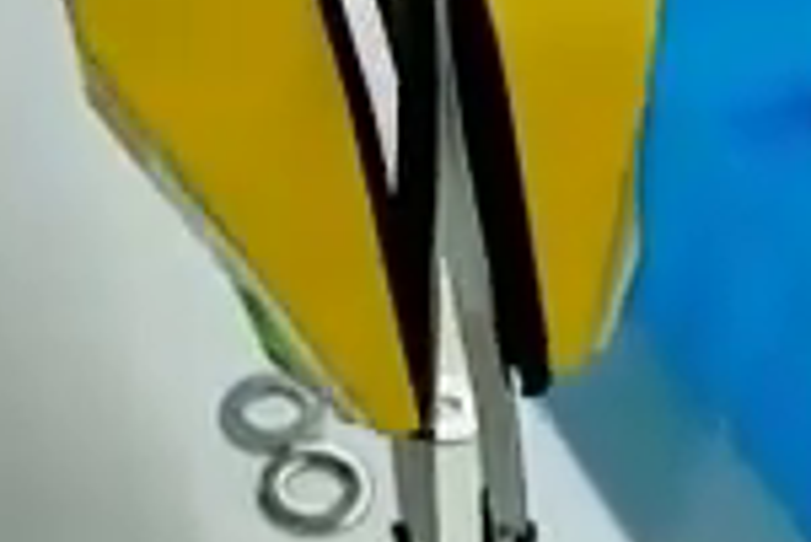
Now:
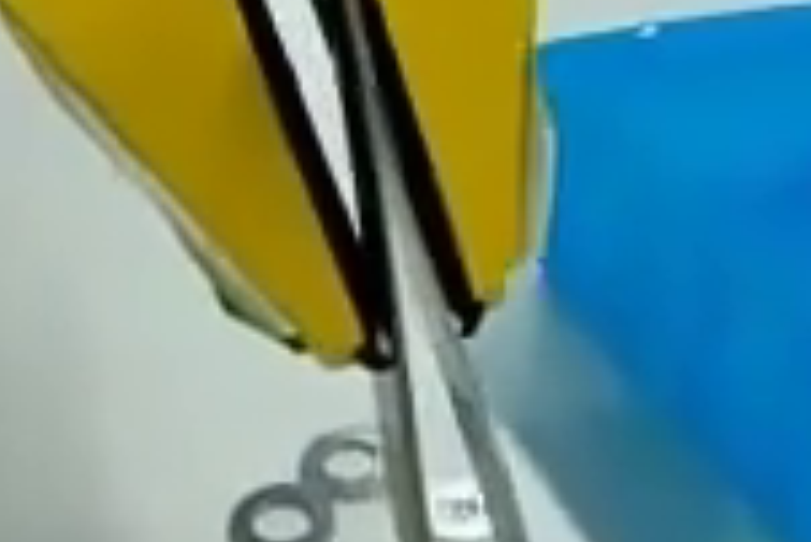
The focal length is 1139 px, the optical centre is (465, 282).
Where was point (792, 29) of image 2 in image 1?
out of view
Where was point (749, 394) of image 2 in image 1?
[730, 320]
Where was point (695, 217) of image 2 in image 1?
[694, 147]
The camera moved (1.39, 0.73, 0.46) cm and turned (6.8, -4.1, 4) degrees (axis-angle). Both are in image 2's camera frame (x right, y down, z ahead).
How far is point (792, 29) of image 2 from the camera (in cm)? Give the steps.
Match in image 1: out of view, so can't triangulate
Depth by eye ≈ 26.7 cm
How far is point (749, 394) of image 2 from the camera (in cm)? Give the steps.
Match in image 1: (730, 320)
Lens distortion: small
Corrected for the turn = (730, 320) rotated by (-6.8, 4.1, -4) degrees = (828, 436)
Parallax in x = 828 - 749 = 79 px
Pixels from centre = 828 - 465 = 363 px
Depth = (focal length · move right - pixels from centre · move ahead) / parallax = (1139 · 1.39 - 363 · 0.46) / 79 = (1583.21 - 166.98) / 79 = 1416.23 / 79 = 17.9 cm
